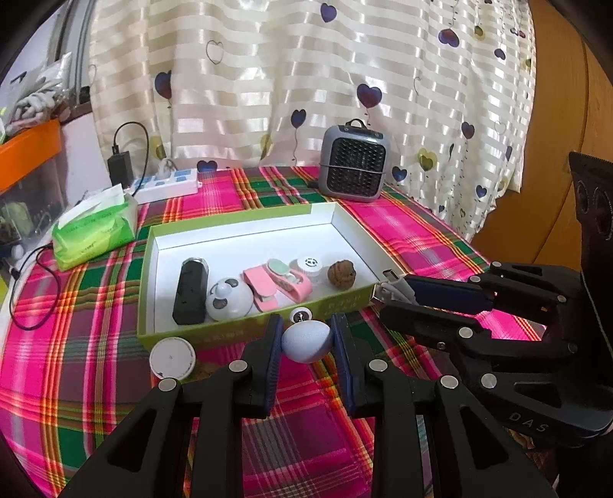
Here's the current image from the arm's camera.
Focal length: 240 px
[INFO] camera range to point (202, 311): 18.4cm
[INFO] less depth (point (274, 220) vs point (214, 182)): point (274, 220)
[INFO] measured depth of point (448, 110): 50.7cm
